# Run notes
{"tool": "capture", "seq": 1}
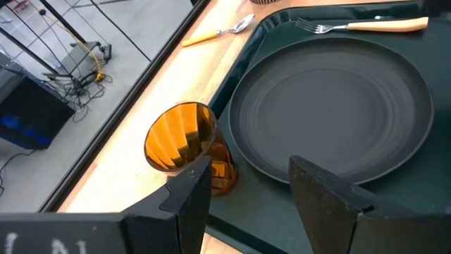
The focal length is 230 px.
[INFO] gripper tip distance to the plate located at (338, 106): 28 cm
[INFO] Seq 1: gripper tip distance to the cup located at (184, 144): 23 cm
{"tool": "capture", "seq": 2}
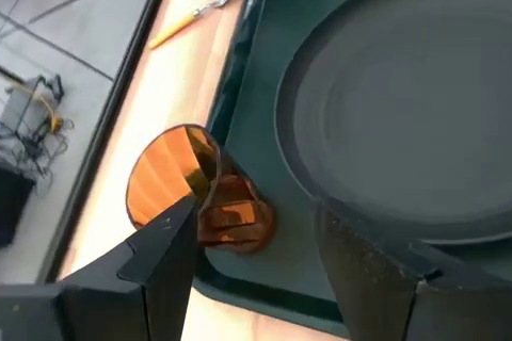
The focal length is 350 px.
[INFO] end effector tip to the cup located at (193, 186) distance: 20 cm
